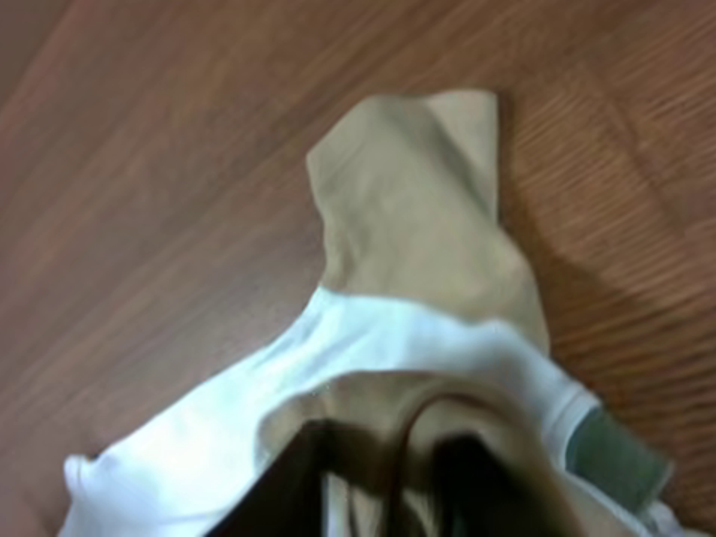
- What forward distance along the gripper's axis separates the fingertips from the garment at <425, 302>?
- 58 mm.
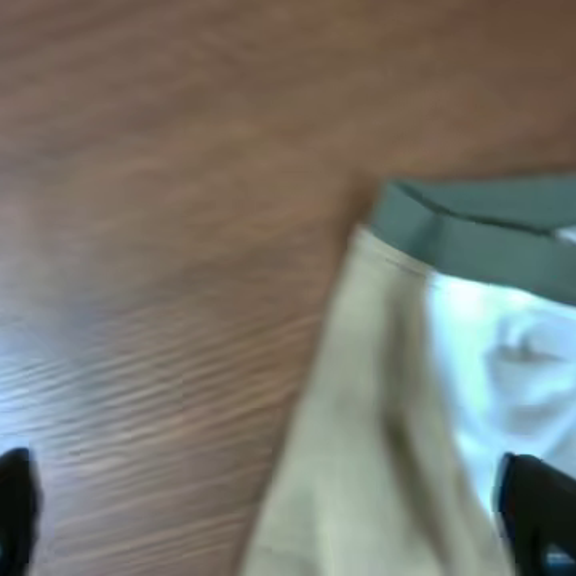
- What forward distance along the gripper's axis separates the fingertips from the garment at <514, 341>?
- 65 mm.
